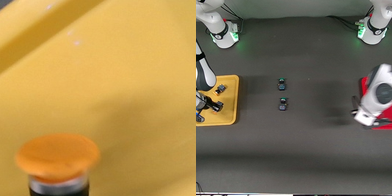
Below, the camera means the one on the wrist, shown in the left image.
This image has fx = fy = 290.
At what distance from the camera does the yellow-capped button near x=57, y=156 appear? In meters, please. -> Somewhere near 0.129 meters.
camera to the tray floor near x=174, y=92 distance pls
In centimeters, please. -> I'd say 18.9 centimeters.
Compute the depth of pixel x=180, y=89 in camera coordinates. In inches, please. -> Approximately 7.4 inches.
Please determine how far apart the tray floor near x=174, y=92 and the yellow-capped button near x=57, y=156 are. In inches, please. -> 3.8 inches
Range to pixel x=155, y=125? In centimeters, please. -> 19.3 centimeters, roughly.
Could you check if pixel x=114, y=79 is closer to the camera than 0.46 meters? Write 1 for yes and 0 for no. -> 1
